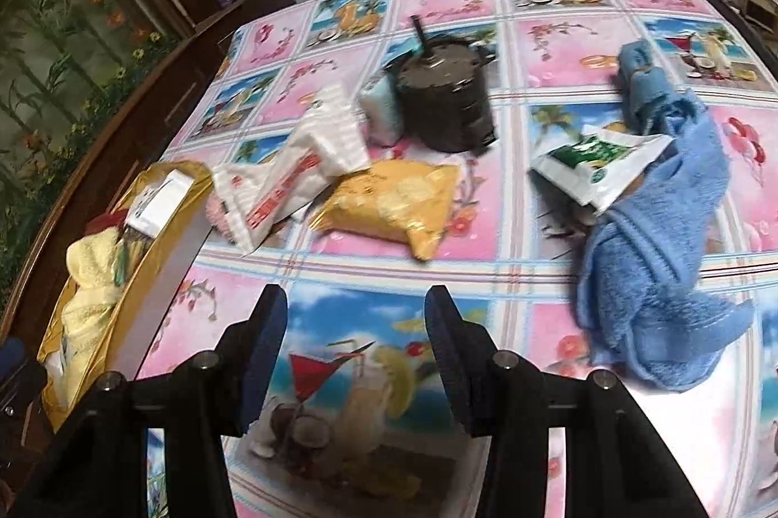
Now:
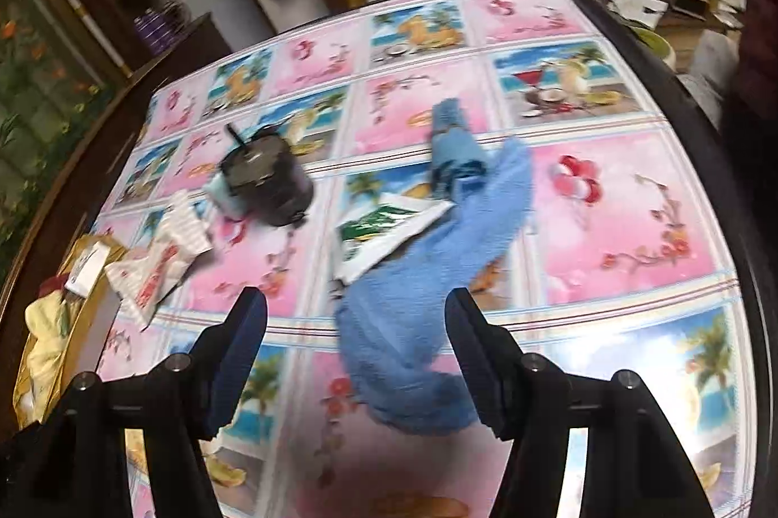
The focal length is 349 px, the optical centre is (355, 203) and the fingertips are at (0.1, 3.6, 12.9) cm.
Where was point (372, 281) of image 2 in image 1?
[653, 199]
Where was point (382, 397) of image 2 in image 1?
[662, 343]
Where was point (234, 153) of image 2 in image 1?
[403, 58]
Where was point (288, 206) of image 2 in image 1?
[479, 125]
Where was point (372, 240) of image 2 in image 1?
[612, 164]
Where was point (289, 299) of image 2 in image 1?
[485, 238]
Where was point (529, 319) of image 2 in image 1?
[740, 264]
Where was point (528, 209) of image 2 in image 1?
[726, 157]
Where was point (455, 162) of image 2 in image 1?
[667, 97]
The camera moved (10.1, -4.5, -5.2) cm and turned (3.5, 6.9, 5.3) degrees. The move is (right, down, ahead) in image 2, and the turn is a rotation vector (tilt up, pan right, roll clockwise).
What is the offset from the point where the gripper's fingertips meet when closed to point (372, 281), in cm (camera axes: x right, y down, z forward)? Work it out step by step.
In image 1: (653, 199)
Lens distortion: too large to triangulate
Depth by eye ≈ 17.5 cm
Right of the camera = (x - centre x) × depth / focal length = (372 - 355) × 17.5 / 349 = 0.9 cm
Down from the camera = (y - centre y) × depth / focal length = (281 - 203) × 17.5 / 349 = 3.9 cm
From the fingertips = (right, down, depth) - fingertips = (0.9, 3.9, 17.5) - (0.1, 3.6, 12.9) = (0.8, 0.3, 4.6) cm
Between the fingers? no
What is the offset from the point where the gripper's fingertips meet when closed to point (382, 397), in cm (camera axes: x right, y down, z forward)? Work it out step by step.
In image 1: (662, 343)
Lens distortion: too large to triangulate
Depth by eye ≈ 14.8 cm
Right of the camera ≈ 1.3 cm
Down from the camera ≈ 9.3 cm
From the fingertips = (right, down, depth) - fingertips = (1.3, 9.3, 14.8) - (0.1, 3.6, 12.9) = (1.2, 5.7, 1.9) cm
Between the fingers? no
